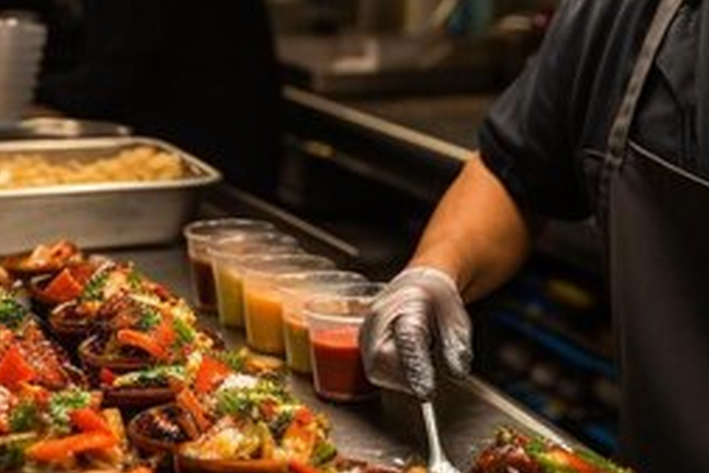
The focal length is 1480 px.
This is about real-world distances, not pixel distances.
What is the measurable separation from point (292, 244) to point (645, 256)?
866 mm

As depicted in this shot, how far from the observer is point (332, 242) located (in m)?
3.36

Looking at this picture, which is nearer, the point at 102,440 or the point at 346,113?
the point at 102,440

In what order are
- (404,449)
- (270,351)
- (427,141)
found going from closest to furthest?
(404,449) < (270,351) < (427,141)

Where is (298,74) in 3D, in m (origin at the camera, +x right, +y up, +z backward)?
(-0.25, 0.73, -6.66)

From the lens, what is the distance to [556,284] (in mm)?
5288

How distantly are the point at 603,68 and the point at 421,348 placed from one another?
0.69 m

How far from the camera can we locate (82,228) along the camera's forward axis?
3.41m

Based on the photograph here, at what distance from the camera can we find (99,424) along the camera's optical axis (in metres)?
2.07

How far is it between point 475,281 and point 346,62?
382 cm

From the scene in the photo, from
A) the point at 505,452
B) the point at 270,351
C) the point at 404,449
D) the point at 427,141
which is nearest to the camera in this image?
the point at 505,452

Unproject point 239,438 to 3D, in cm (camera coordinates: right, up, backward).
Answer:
(-16, -28, -204)

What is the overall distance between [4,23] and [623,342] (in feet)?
8.24

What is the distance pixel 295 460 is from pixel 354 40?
5.46 m

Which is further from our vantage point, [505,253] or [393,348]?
[505,253]

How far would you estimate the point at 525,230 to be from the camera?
299 centimetres

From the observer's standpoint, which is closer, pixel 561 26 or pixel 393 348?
pixel 393 348

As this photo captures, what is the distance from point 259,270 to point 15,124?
5.16 ft

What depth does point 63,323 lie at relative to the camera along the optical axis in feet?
8.78

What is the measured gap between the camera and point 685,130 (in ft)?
8.23

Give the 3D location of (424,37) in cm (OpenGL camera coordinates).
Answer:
(33, 92, -683)

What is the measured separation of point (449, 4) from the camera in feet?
23.5

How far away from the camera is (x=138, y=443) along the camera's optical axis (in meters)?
2.12
